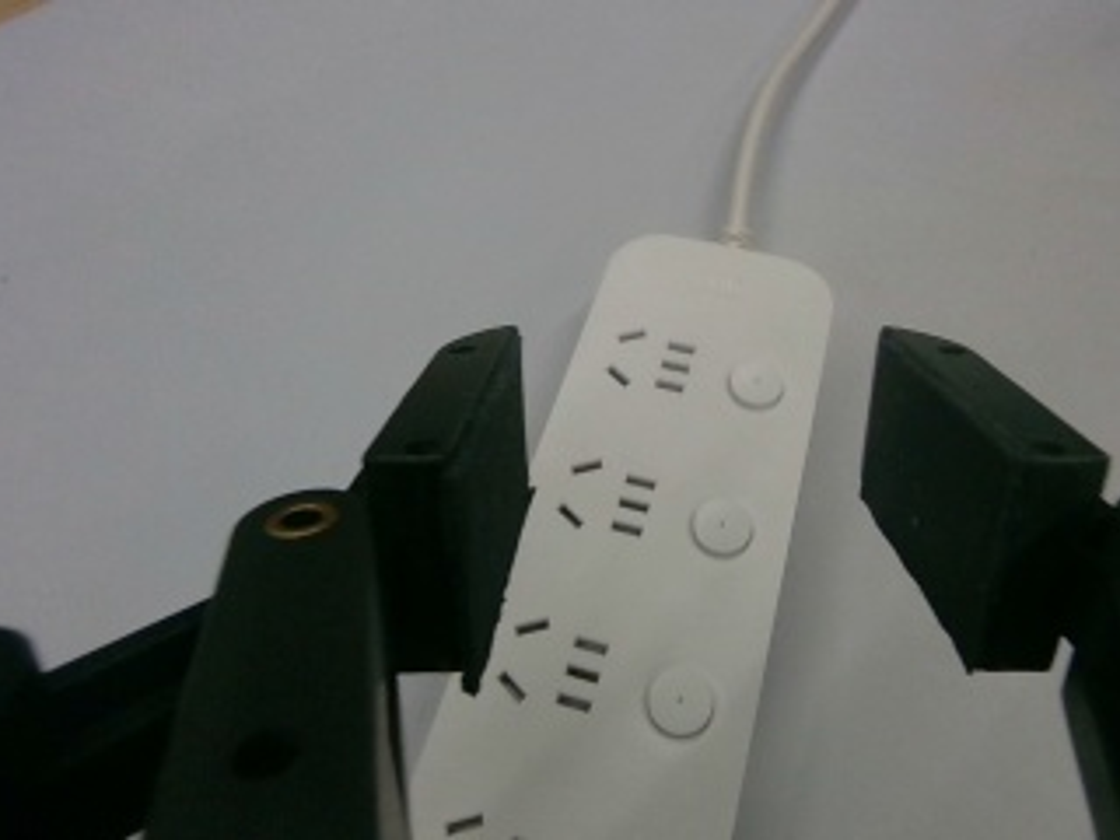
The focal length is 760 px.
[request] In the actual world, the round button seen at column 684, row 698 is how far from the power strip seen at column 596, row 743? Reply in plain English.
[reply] A string stretched from the round button seen at column 684, row 698 to the power strip seen at column 596, row 743 would measure 22 millimeters.
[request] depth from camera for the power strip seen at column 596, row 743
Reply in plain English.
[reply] The distance between the lens and the power strip seen at column 596, row 743 is 167 millimeters.
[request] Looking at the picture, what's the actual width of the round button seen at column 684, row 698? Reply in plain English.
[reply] The round button seen at column 684, row 698 has a width of 14 millimeters.
